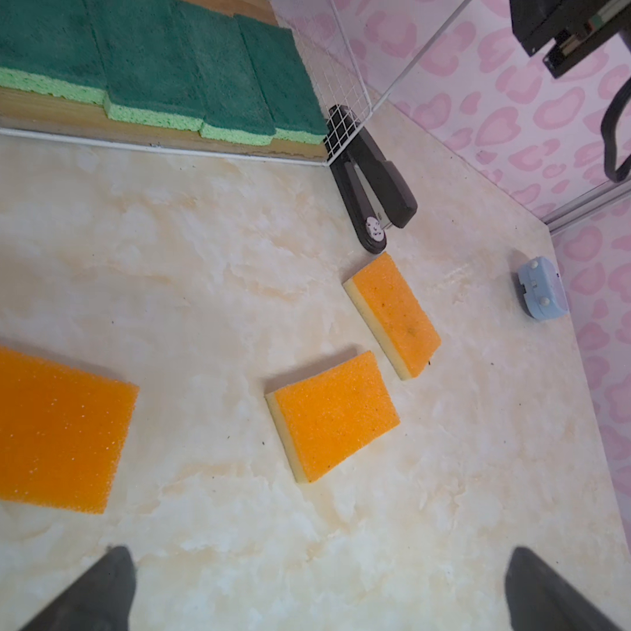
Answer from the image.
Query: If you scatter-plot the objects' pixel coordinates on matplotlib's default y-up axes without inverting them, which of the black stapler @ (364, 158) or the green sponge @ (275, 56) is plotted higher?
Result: the black stapler
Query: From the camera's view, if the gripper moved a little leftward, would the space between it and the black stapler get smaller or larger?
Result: larger
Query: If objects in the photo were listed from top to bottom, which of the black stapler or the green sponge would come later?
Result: the black stapler
